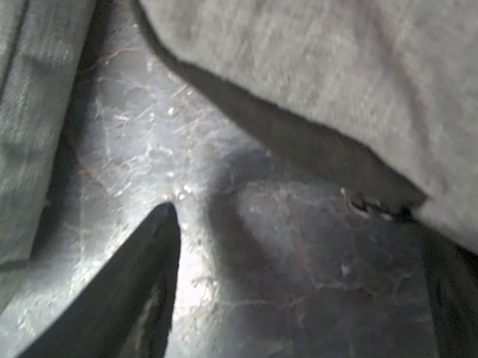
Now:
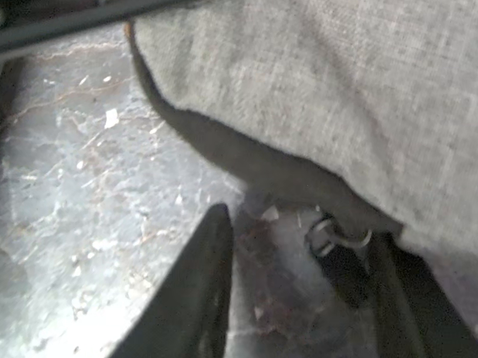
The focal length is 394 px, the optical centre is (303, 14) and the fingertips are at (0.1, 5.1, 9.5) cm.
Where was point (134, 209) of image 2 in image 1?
[225, 159]
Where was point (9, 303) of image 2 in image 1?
[106, 230]
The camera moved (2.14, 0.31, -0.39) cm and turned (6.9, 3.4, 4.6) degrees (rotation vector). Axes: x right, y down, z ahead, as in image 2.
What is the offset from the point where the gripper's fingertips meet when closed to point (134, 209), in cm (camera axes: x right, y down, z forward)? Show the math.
In image 1: (225, 159)
Lens distortion: small
Without the rotation = (225, 159) rotated by (-6.9, -3.4, -4.6) degrees = (210, 225)
Disparity in x = 210 - 134 = 76 px
Pixels from centre = 210 - 303 = -93 px
Depth = (focal length · move right - pixels from centre · move ahead) / disparity = (394 · 2.14 - (-93) · (-0.39)) / 76 = (843.16 - 36.27) / 76 = 806.89 / 76 = 10.6 cm
Right of the camera ≈ -4.5 cm
Down from the camera ≈ 4.9 cm
From the fingertips = (right, down, depth) - fingertips = (-4.5, 4.9, 10.6) - (0.1, 5.1, 9.5) = (-4.6, -0.2, 1.1) cm
Between the fingers? maybe
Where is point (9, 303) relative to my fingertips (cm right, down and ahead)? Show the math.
In image 1: (106, 230)
Lens distortion: small
Without the rotation = (106, 230) rotated by (-6.9, -3.4, -4.6) degrees = (80, 324)
Disparity in x = 80 - 9 = 71 px
Pixels from centre = 80 - 303 = -223 px
Depth = (focal length · move right - pixels from centre · move ahead) / disparity = (394 · 2.14 - (-223) · (-0.39)) / 71 = (843.16 - 86.97) / 71 = 756.19 / 71 = 10.7 cm
Right of the camera ≈ -8.0 cm
Down from the camera ≈ 7.4 cm
From the fingertips = (right, down, depth) - fingertips = (-8.0, 7.4, 10.7) - (0.1, 5.1, 9.5) = (-8.1, 2.3, 1.2) cm
Between the fingers? no
